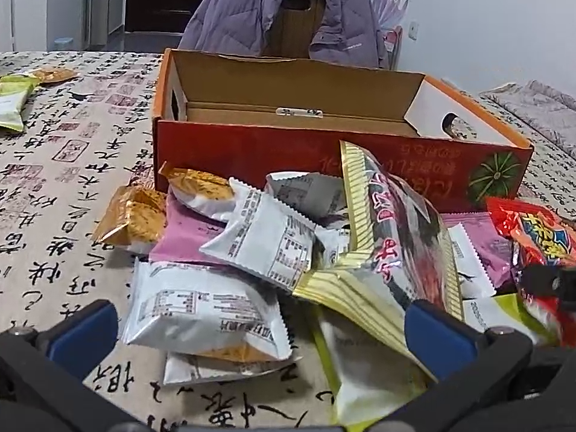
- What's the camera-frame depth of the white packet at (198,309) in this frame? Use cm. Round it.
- It's about 19cm away.
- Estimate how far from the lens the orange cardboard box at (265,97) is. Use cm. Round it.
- Estimated at 53cm.
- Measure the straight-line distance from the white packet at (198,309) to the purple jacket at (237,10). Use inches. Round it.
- The distance is about 47in.
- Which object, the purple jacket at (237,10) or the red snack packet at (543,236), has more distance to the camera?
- It's the purple jacket.
